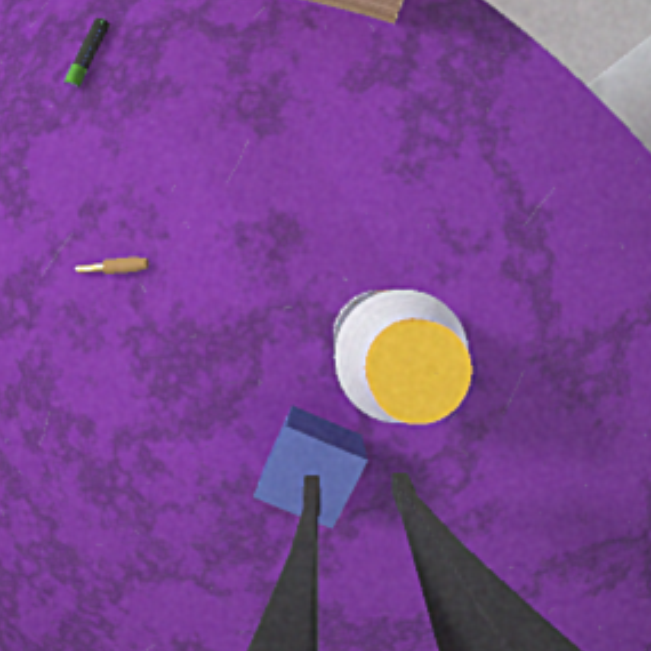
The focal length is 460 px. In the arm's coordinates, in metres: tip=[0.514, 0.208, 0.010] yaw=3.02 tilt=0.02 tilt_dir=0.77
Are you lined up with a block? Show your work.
Block: at (311, 455)
Where the gripper would land: (345, 412)
Offset right in the image ≈ -0.016 m
Offset up in the image ≈ -0.010 m
Image right, in the arm's axes = (cos(yaw), sin(yaw)) = (cos(3.02), sin(3.02)) = (-0.993, 0.121)
Image up, in the arm's axes = (-sin(yaw), cos(yaw)) = (-0.121, -0.993)
Move = offset right × image right + offset up × image up = -0.016 × (-0.993, 0.121) + (-0.010) × (-0.121, -0.993) = (0.017, 0.008) m
Goal = tip + move = (0.514, 0.208) + (0.017, 0.008) = (0.531, 0.216) m
Distance to move = √(0.017² + 0.008²) = 0.019 m
Lined up (within 0.02 m)? 0.019 < 0.02, so yes
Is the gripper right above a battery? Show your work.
Battery: at (87, 53)
Where the gripper would land: (345, 412)
Offset right in the image ≈ -0.144 m
Offset up in the image ≈ 0.201 m
Image right, in the arm's axes = (cos(yaw), sin(yaw)) = (cos(3.02), sin(3.02)) = (-0.993, 0.121)
Image up, in the arm's axes = (-sin(yaw), cos(yaw)) = (-0.121, -0.993)
Move = offset right × image right + offset up × image up = -0.144 × (-0.993, 0.121) + 0.201 × (-0.121, -0.993) = (0.119, -0.217) m
Goal = tip + move = (0.514, 0.208) + (0.119, -0.217) = (0.633, -0.009) m
Distance to move = √(0.119² + (-0.217)²) = 0.247 m
Lined up (within 0.02 m)? 0.247 ≥ 0.02, so no
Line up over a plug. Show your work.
Plug: at (115, 266)
Where the gripper would land: (345, 412)
Offset right in the image ≈ -0.117 m
Offset up in the image ≈ 0.075 m
Image right, in the arm's axes = (cos(yaw), sin(yaw)) = (cos(3.02), sin(3.02)) = (-0.993, 0.121)
Image up, in the arm's axes = (-sin(yaw), cos(yaw)) = (-0.121, -0.993)
Move = offset right × image right + offset up × image up = -0.117 × (-0.993, 0.121) + 0.075 × (-0.121, -0.993) = (0.107, -0.089) m
Goal = tip + move = (0.514, 0.208) + (0.107, -0.089) = (0.621, 0.119) m
Distance to move = √(0.107² + (-0.089)²) = 0.139 m
Lined up already (within 0.02 m)? 0.139 ≥ 0.02, so no
